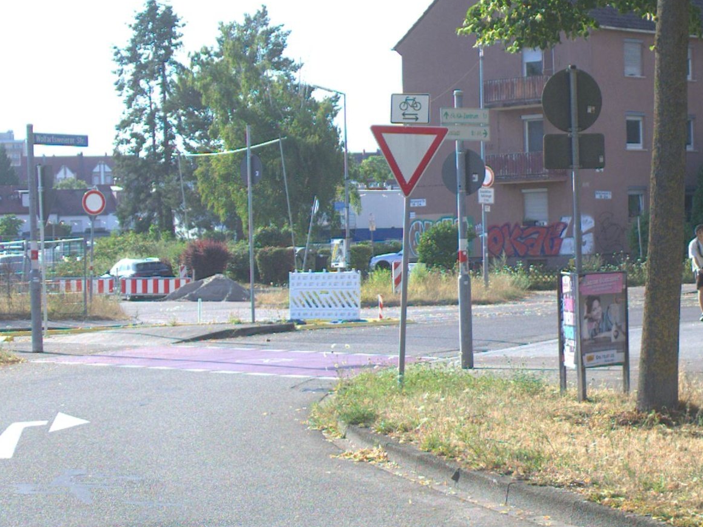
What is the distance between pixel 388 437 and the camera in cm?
1612

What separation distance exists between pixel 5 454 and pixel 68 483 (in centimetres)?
232

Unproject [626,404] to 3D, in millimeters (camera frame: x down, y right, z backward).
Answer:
(1284, 2537, -19106)

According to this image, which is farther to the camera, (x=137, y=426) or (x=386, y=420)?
(x=137, y=426)

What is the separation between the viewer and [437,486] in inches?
537

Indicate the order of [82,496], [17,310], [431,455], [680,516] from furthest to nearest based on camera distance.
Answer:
[17,310] > [431,455] > [82,496] > [680,516]

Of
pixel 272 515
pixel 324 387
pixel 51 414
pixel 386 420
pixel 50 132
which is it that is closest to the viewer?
pixel 272 515

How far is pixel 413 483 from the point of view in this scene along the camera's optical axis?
13799 millimetres

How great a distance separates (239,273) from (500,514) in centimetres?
6274

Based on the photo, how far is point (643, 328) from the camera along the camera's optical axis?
19.7 m

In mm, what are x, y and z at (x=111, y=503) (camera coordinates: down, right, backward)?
(1469, -1476, -12816)

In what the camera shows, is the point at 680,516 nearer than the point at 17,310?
Yes

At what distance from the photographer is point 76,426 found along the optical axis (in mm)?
18961

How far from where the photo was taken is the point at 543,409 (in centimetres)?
1855

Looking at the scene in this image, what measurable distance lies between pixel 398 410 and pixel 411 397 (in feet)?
6.31

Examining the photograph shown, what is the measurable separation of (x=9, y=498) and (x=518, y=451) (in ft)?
11.6

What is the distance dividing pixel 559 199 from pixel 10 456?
63388mm

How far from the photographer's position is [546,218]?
258 ft

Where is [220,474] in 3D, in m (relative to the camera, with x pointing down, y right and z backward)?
(1.47, -0.92, -14.55)

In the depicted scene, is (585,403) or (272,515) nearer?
(272,515)

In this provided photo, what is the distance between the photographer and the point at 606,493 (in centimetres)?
1210

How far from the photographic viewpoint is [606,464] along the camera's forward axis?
13.3 metres

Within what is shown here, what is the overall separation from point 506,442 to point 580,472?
2.09 metres
